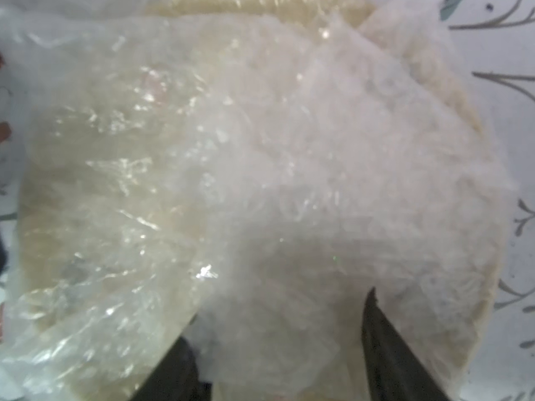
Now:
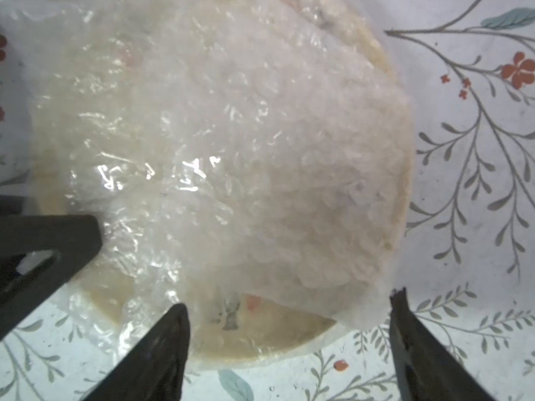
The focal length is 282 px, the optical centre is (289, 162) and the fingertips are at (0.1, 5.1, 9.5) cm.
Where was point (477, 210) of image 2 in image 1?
out of view
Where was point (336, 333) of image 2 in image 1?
out of view
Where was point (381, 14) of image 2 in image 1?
[480, 53]
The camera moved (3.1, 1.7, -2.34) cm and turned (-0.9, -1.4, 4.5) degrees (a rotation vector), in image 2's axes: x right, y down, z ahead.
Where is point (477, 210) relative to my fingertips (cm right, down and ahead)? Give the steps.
Same point in image 1: out of view, so can't triangulate
Depth by eye ≈ 13.4 cm
Right of the camera ≈ 8.9 cm
Down from the camera ≈ 2.1 cm
Offset = (right, down, depth) − fingertips = (8.9, 2.1, 13.4) − (0.1, 5.1, 9.5) = (8.8, -3.0, 3.9) cm
Would the fingertips close on that exact spot? no
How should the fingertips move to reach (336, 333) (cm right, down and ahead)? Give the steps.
Same point in image 1: out of view, so can't triangulate
Depth by eye ≈ 12.6 cm
Right of the camera ≈ 2.1 cm
Down from the camera ≈ 7.1 cm
Offset = (right, down, depth) − fingertips = (2.1, 7.1, 12.6) − (0.1, 5.1, 9.5) = (2.0, 2.0, 3.1) cm
Would the fingertips close on that exact spot? no
